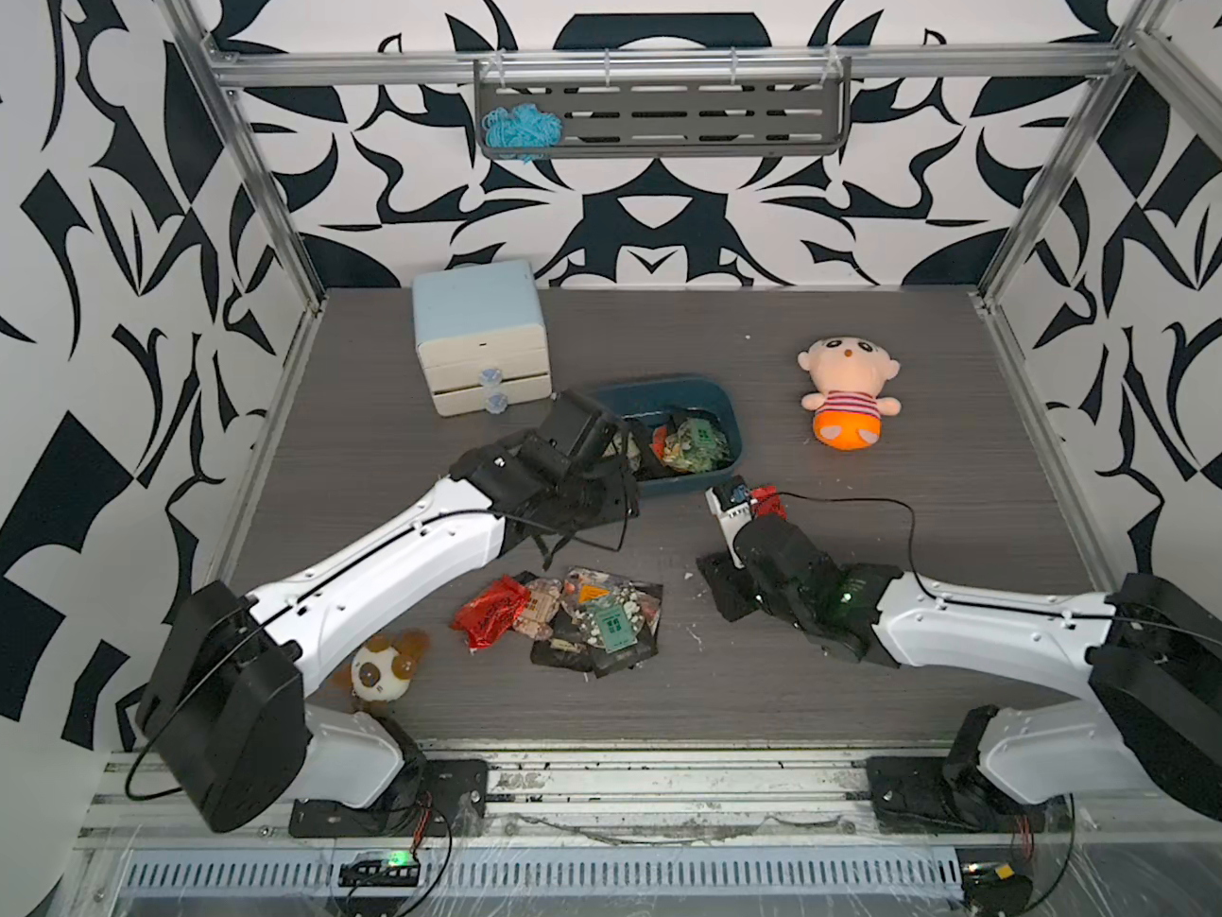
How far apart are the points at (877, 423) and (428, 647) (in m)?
0.660
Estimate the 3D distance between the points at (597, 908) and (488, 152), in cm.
84.7
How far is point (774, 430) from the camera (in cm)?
104.1
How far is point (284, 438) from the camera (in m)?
1.049
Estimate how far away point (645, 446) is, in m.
0.988
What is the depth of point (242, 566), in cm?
92.7
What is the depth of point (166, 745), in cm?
43.8
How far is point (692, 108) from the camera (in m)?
0.948
